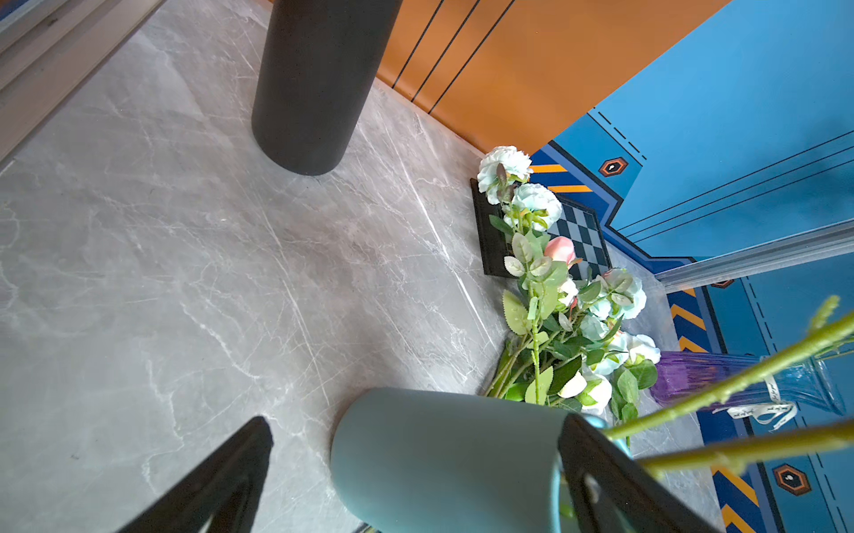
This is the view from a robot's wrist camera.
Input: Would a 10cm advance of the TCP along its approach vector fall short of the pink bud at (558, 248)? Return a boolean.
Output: True
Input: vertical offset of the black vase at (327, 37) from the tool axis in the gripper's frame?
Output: It's 12.6cm up.
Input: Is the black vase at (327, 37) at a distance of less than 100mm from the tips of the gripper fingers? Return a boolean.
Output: False
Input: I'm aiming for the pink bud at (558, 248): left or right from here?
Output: Right for the pink bud at (558, 248).
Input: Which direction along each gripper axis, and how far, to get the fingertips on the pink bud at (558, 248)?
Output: Move 19.9cm right, 8.8cm down and 32.3cm forward.
